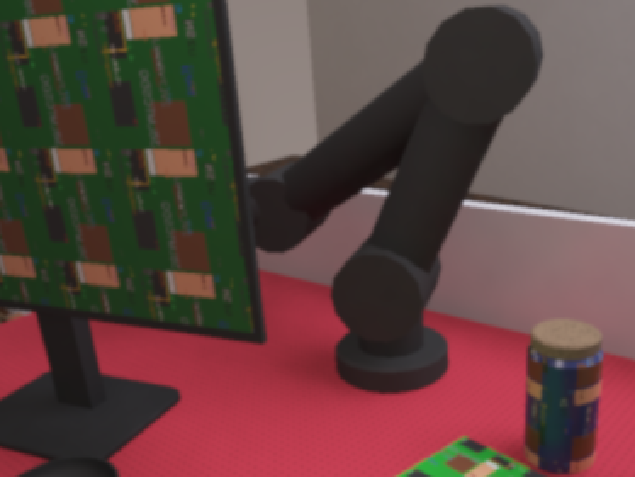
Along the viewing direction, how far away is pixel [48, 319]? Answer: Pixel [48, 319] sits about 32.0 in away.
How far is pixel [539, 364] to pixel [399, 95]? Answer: They're about 13.1 in apart.
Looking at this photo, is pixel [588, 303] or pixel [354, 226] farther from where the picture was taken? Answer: Pixel [354, 226] is deeper.
